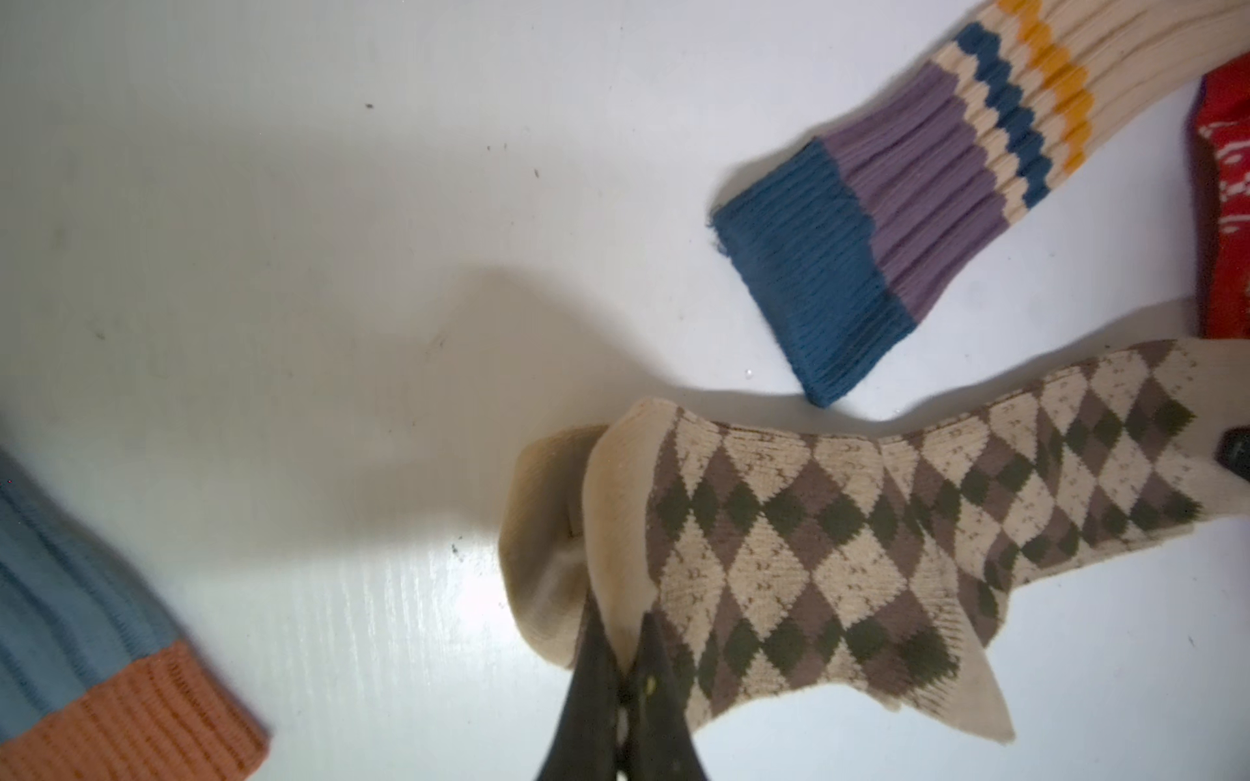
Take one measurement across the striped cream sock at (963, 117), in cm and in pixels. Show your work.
Actual span ≈ 6.6 cm
Edges: (921, 64), (1034, 206)
Span in the image = √((1034 - 921)² + (206 - 64)²) = 181 px
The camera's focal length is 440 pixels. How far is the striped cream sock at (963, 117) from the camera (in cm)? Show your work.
Distance = focal length · actual span / span in the image = 440 · 6.6 / 181 = 16.0 cm
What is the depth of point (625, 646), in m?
0.08
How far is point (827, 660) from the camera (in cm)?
15.2
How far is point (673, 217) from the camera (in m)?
0.13
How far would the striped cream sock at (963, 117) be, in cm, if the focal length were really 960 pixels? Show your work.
Distance = focal length · actual span / span in the image = 960 · 6.6 / 181 = 35.0 cm
